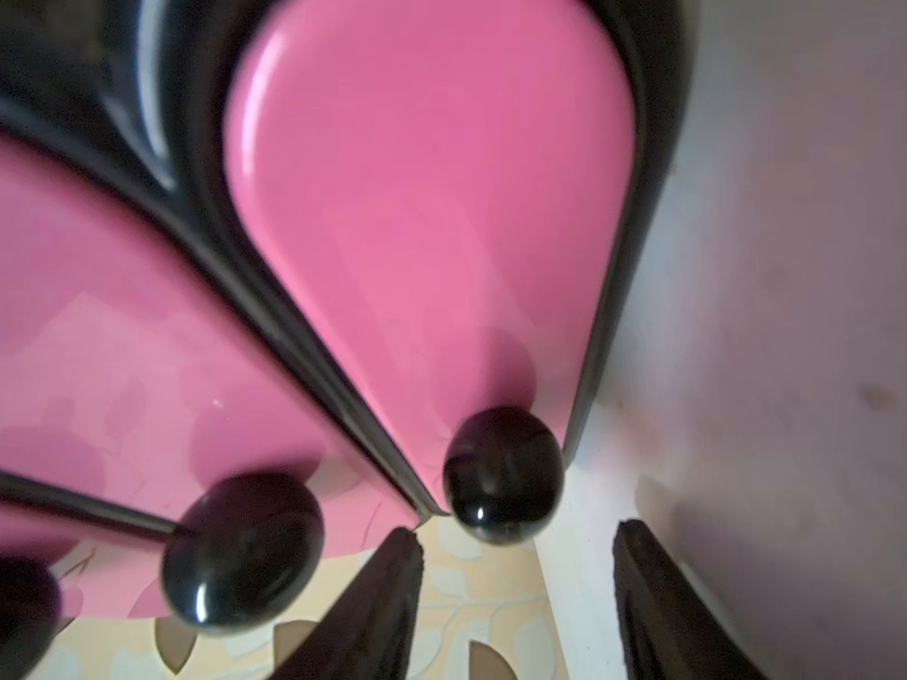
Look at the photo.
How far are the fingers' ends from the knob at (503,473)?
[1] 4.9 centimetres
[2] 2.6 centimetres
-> [2]
